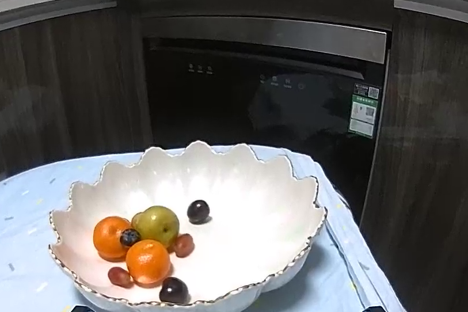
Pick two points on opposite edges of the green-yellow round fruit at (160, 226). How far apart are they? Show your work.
True size ≈ 5.3 cm
Edges: (134, 215), (179, 234)
Apparent size = √((179 − 134)² + (234 − 215)²) = 49 px
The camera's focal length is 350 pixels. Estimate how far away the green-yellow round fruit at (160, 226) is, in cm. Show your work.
Depth = focal length × true size ÷ apparent size = 350 × 5.3 ÷ 49 = 37.9 cm
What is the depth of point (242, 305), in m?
0.265
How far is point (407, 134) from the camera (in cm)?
47.3
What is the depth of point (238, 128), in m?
0.711
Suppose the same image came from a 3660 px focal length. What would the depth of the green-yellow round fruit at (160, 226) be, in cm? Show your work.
Depth = focal length × true size ÷ apparent size = 3660 × 5.3 ÷ 49 = 395.9 cm
